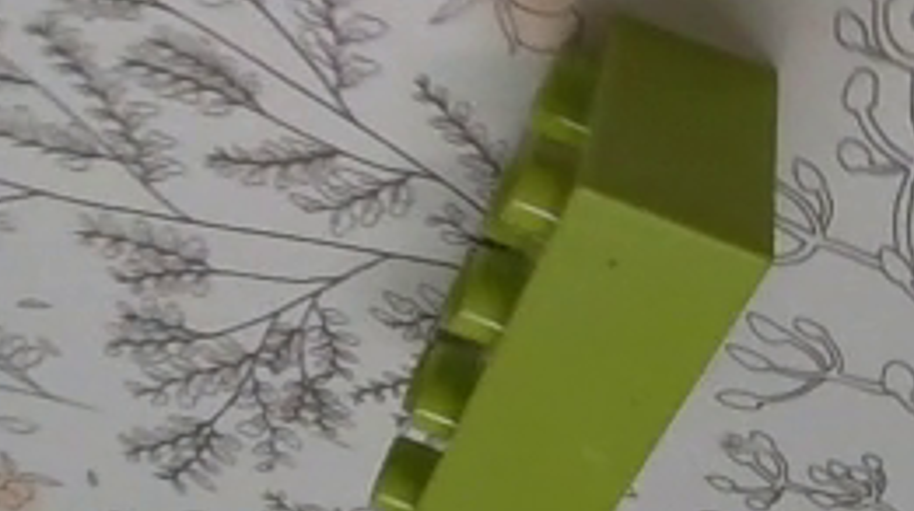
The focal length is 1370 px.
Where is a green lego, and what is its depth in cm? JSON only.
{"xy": [625, 229], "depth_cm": 12.4}
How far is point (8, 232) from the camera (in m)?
0.19
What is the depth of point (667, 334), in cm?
13.0
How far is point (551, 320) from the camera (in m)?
0.13
